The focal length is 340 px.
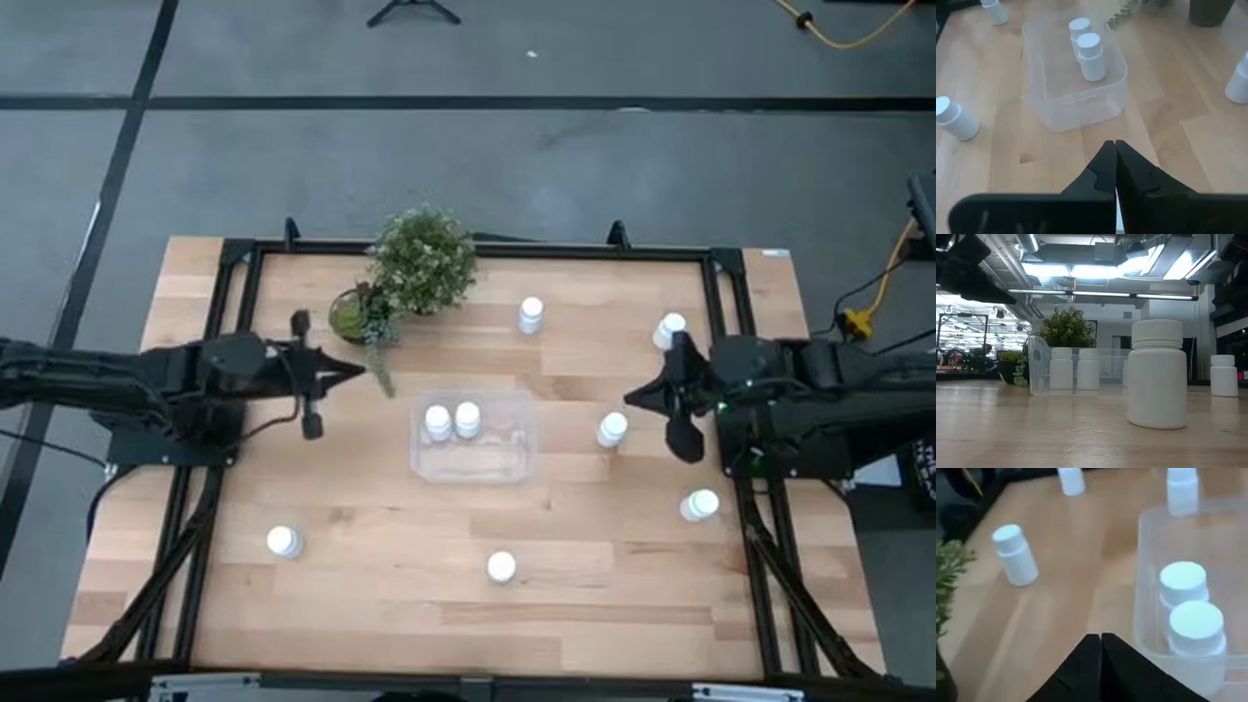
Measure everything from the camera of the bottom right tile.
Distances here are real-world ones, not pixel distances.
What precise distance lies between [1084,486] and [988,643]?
377 millimetres

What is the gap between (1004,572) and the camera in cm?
48.1

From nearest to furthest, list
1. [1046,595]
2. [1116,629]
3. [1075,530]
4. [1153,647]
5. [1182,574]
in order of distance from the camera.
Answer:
[1182,574], [1153,647], [1116,629], [1046,595], [1075,530]

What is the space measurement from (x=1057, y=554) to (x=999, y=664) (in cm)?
19.2

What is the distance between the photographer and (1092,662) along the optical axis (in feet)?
0.271

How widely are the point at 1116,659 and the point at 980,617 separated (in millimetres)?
355

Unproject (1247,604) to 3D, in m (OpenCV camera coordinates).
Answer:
(0.153, 0.020, 0.347)

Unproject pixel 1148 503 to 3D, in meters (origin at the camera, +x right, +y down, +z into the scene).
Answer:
(0.088, -0.129, 0.551)

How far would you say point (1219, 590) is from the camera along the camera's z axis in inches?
14.52

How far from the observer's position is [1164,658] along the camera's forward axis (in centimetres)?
22.8

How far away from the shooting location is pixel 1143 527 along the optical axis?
347 millimetres

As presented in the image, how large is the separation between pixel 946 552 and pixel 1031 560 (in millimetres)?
203

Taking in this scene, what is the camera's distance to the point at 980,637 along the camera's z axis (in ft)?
1.260

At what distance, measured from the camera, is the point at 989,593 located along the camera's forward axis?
0.449 m

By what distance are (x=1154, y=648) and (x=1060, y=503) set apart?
0.387m

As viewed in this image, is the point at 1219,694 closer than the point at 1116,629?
Yes

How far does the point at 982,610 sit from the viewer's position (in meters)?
0.421

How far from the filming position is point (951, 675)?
13.68 inches

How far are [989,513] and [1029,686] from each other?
0.428 meters

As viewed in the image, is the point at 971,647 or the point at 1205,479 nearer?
the point at 971,647

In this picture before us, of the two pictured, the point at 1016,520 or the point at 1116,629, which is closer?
the point at 1116,629

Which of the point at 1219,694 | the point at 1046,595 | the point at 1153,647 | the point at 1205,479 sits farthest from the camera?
the point at 1205,479

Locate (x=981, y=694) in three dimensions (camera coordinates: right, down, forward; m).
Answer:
(-0.107, 0.106, 0.322)
